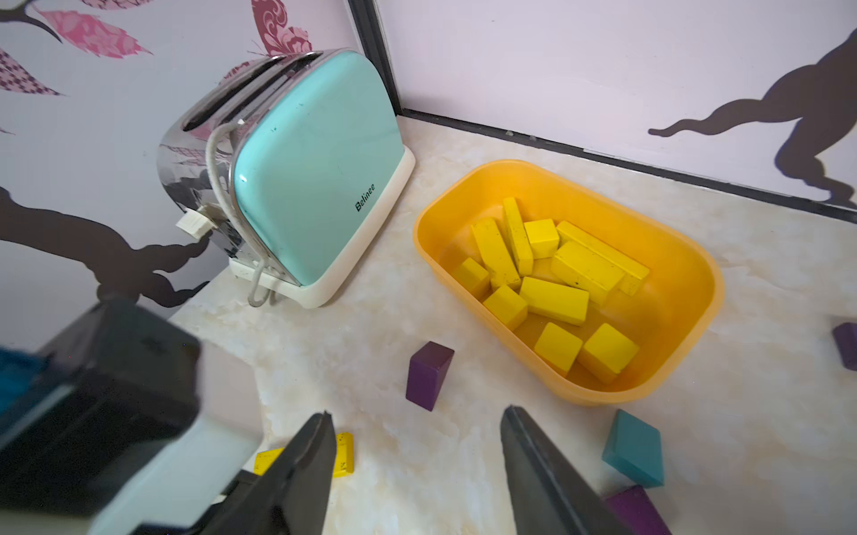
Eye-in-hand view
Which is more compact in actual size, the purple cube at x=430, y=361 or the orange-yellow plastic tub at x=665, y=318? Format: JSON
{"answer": "purple cube"}
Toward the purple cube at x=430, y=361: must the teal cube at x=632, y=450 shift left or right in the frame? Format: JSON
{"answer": "left"}
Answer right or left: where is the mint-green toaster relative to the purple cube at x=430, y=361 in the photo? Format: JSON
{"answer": "left"}
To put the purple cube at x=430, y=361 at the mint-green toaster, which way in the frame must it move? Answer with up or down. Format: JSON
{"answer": "up"}
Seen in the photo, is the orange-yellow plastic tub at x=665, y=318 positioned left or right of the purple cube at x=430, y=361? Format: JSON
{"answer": "right"}
